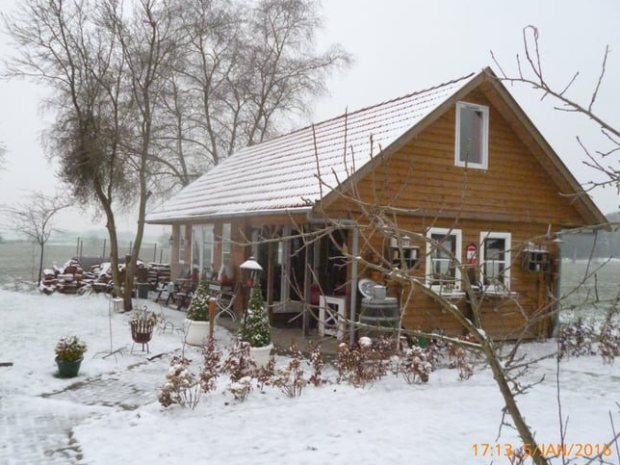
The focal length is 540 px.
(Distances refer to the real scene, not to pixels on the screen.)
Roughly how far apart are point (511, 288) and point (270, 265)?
540 centimetres

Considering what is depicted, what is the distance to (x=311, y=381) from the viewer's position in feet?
23.4

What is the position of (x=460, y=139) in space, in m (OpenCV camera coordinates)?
(3.10, -1.92, 11.23)

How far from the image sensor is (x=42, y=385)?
7.40m

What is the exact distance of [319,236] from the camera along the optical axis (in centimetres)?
284

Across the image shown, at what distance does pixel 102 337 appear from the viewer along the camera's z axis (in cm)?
1088

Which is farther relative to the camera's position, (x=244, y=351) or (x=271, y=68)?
(x=271, y=68)

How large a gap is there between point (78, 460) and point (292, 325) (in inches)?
308

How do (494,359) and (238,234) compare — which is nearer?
(494,359)

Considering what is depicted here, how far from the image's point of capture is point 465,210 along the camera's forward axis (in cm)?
1104

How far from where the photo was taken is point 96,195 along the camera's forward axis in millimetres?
18243

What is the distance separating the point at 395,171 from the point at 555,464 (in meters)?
6.39

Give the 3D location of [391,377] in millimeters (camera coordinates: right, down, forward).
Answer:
(1158, 2073, 7744)

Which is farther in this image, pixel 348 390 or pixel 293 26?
pixel 293 26

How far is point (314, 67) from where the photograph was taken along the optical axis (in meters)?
28.7

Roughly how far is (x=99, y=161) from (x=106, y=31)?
11.7 ft

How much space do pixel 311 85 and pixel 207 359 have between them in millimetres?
23999

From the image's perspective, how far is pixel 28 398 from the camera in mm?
6664

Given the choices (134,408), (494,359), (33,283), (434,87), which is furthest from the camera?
(33,283)

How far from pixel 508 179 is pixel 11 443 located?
33.6ft

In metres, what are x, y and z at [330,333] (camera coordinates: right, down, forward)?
(0.42, 2.05, 10.96)

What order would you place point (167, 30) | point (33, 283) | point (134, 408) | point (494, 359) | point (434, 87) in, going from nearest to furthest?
point (494, 359), point (134, 408), point (434, 87), point (167, 30), point (33, 283)

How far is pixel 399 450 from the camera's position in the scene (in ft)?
16.2
